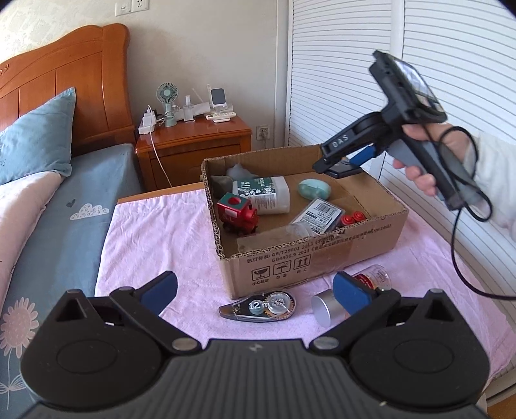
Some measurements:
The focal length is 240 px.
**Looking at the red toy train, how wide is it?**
5.6 centimeters

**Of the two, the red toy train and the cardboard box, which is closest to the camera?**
The cardboard box

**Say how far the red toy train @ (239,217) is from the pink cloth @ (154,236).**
15.4 centimeters

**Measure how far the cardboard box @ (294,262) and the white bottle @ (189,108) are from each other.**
98.5 centimeters

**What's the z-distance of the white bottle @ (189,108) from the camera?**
100.0 centimeters

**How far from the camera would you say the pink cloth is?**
36.3 centimeters

